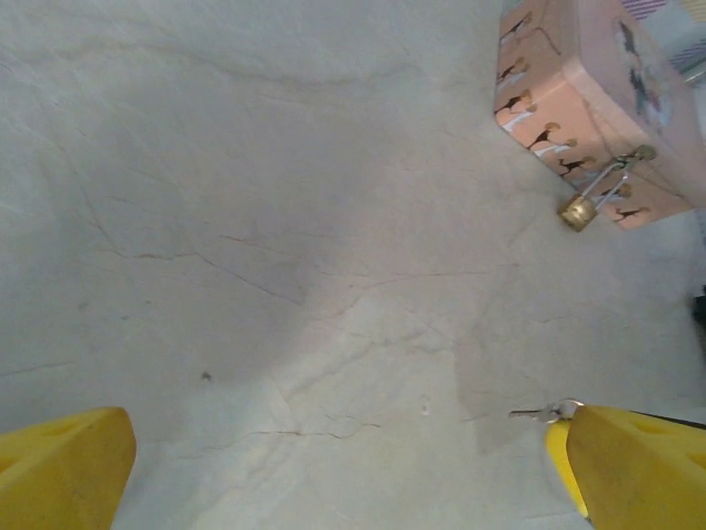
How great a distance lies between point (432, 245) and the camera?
1.023 ft

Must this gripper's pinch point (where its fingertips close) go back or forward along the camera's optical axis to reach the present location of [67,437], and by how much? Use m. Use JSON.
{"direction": "back", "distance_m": 0.018}

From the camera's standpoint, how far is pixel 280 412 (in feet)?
0.709

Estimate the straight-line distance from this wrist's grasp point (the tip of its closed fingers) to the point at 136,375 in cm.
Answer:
13.1

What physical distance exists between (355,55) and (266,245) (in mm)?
177

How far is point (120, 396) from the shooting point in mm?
180

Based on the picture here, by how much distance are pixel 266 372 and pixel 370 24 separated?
283mm

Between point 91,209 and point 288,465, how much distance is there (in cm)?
15.1

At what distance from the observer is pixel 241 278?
224mm

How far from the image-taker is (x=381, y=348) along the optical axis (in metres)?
0.261

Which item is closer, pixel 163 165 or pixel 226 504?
pixel 226 504

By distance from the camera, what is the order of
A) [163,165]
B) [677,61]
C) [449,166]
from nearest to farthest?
[163,165], [449,166], [677,61]

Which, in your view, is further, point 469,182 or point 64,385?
point 469,182

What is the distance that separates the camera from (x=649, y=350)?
0.452 meters

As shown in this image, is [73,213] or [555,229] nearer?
[73,213]

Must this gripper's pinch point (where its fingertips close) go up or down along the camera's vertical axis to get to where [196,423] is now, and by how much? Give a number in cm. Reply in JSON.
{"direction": "down", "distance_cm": 3.5}

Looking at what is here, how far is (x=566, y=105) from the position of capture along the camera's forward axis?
37.1 cm

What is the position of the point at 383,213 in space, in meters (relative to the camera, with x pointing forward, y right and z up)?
(0.294, 0.025, 0.036)

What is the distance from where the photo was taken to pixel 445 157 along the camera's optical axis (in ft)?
1.144

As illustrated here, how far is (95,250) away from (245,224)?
73 millimetres

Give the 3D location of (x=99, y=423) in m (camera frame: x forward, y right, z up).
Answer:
(0.082, -0.047, -0.030)

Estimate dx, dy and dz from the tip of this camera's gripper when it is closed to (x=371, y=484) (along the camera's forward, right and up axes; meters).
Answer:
(0.140, 0.012, -0.082)

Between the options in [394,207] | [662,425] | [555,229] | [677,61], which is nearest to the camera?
[662,425]

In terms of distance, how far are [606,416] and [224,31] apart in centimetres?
27.8

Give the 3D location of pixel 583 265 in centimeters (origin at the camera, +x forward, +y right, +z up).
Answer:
(42.4, 23.3, 0.1)

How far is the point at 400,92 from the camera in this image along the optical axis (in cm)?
34.0

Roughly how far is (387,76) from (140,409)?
0.286m
